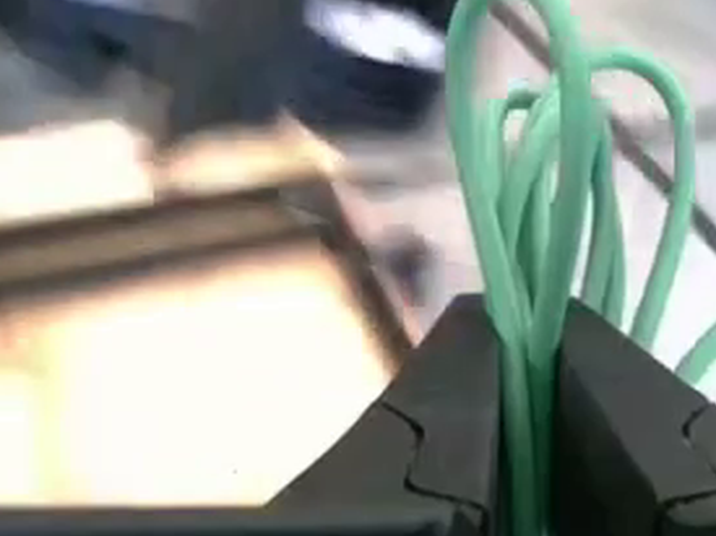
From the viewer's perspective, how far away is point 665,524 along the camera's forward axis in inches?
2.41

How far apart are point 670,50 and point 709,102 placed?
0.300 metres

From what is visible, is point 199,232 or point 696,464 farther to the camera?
point 199,232

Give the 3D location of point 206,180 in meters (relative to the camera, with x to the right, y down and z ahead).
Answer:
(-0.129, -0.077, 0.745)

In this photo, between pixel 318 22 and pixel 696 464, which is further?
pixel 318 22

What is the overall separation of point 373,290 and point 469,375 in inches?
23.93

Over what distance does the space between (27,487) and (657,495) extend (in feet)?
1.817

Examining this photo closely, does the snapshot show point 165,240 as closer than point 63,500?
No

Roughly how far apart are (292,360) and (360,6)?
1.489 ft

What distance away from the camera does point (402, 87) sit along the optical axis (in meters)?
0.221

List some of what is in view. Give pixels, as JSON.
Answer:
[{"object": "green USB cable", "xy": [537, 115]}]

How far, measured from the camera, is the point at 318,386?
62.3 centimetres

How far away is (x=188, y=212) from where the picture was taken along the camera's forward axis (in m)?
0.715

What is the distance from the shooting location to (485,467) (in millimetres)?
65

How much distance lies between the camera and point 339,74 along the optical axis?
0.212 metres

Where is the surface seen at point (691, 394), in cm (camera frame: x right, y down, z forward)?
(3.1, 1.2, 7.6)

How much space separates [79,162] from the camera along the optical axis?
761 millimetres

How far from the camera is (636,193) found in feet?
7.033
